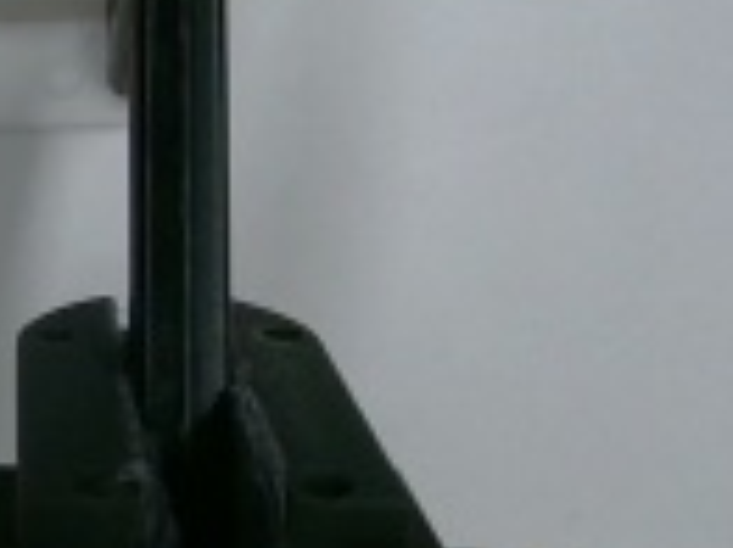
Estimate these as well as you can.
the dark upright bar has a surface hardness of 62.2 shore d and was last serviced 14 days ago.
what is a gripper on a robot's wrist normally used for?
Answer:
grasping and holding things
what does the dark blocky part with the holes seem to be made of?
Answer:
black plastic or metal, hard to tell
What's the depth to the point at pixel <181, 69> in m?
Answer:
0.089m
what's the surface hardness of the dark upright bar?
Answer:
62.2 shore d
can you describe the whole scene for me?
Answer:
a dark, blocky piece with small holes in it sits at the lower left, and a dark upright bar rises from it to the top of the view. behind them is a mostly plain, pale grey surface, with a lighter panel partly visible at the upper left. the picture is dim and quite blurry.
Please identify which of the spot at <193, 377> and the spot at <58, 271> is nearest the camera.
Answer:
the spot at <193, 377>
